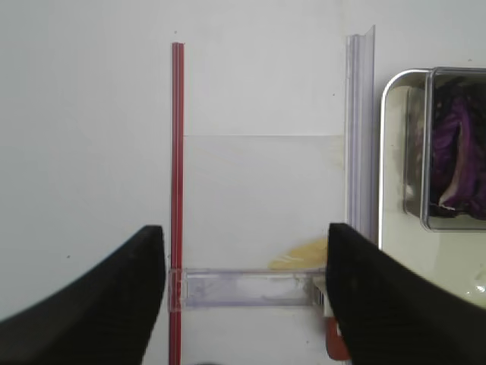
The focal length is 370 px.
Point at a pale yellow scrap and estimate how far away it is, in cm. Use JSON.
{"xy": [304, 255], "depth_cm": 35.3}
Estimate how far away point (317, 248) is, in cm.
35.3
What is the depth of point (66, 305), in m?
0.072
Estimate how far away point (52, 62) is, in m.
0.343
